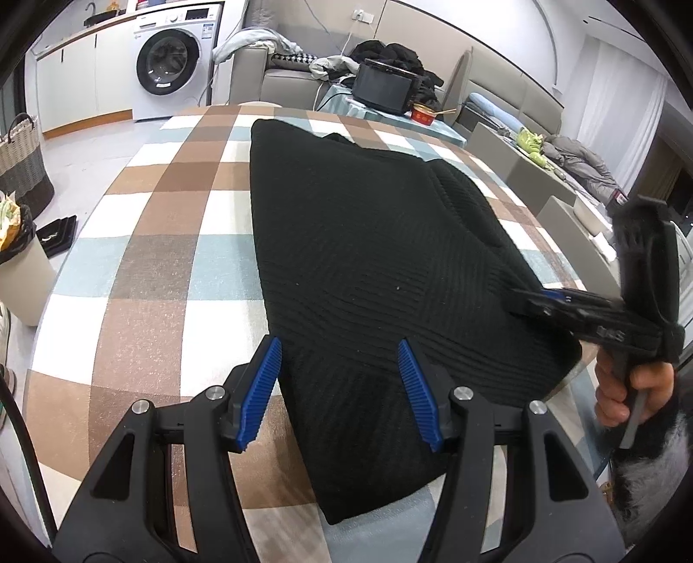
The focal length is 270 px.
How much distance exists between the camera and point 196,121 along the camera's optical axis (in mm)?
374

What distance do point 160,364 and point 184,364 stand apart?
0.055 feet

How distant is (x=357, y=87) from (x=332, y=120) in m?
0.838

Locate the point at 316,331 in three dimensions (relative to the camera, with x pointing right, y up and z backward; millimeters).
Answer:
(-12, -35, -164)

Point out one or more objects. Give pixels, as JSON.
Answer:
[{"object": "single black ribbed knit garment", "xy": [368, 243]}]

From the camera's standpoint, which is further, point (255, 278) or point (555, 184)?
point (555, 184)

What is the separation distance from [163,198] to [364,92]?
1.168 m

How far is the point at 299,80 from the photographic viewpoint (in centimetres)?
141.1

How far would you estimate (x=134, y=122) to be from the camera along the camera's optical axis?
146.0 centimetres

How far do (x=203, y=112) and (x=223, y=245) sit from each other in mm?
397

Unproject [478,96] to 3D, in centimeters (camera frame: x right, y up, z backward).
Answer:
(155.5, 194.7, -213.6)

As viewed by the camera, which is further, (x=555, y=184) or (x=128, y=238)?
(x=555, y=184)

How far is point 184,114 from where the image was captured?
0.395 metres

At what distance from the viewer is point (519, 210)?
1.459ft

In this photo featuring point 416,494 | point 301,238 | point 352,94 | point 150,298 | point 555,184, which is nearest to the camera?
point 416,494

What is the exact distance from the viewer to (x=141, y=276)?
168 millimetres

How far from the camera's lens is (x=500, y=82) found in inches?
85.34

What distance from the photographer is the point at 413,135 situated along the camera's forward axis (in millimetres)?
569
